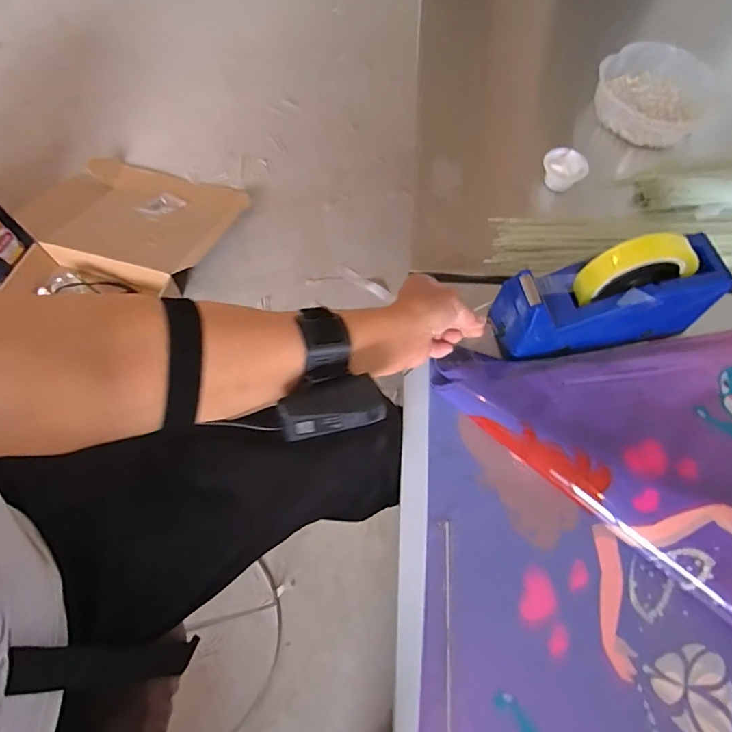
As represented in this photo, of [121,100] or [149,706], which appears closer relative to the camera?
[149,706]

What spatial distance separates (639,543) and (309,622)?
596 millimetres

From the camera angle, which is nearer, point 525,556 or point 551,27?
point 525,556

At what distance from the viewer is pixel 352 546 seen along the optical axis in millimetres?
840

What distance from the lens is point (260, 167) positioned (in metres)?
1.201

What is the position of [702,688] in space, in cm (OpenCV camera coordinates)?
(26.9, 25.8, 37.0)

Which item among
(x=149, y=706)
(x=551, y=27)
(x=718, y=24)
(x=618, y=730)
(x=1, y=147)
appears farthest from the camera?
(x=551, y=27)

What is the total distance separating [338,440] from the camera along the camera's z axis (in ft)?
1.417

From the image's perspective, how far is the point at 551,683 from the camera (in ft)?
1.227

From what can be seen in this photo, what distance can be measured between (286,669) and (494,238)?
74.6 centimetres

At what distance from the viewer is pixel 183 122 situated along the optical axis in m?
1.306

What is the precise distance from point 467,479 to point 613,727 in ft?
0.699

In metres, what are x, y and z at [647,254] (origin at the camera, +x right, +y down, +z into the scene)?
(0.246, -0.098, 0.395)

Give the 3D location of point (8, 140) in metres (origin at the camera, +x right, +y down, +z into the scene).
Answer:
(-0.918, -0.580, 1.195)

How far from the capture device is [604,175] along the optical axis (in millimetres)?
630

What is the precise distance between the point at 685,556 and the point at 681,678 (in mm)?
94

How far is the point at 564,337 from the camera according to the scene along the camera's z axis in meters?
0.452

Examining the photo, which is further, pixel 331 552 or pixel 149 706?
pixel 331 552

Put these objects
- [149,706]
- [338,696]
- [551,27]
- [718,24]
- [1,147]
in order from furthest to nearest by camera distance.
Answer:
[551,27]
[1,147]
[718,24]
[338,696]
[149,706]

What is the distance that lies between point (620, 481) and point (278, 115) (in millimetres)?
1324

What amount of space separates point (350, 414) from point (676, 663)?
343 millimetres

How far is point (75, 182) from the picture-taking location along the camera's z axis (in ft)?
3.744

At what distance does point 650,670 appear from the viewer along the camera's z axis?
0.376 meters
